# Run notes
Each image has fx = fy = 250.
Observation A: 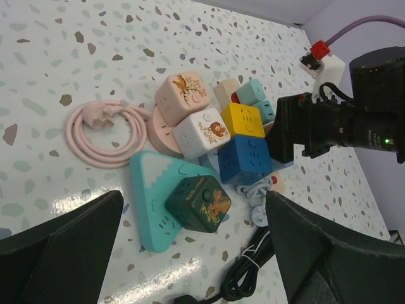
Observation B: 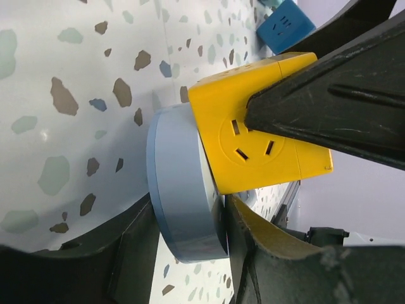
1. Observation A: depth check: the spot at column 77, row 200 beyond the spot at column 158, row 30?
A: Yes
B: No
B
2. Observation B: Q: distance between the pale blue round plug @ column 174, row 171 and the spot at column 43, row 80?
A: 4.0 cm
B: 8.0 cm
B
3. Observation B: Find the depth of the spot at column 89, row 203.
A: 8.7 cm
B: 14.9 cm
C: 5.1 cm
B
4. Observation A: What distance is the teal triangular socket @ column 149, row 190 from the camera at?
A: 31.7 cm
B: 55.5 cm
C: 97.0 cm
A
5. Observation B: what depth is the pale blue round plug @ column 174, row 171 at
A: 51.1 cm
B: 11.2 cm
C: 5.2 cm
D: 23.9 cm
B
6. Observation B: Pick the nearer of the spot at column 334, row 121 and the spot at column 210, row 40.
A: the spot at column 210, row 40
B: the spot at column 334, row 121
B
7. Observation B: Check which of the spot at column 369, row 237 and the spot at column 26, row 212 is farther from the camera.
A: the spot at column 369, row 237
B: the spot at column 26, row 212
A
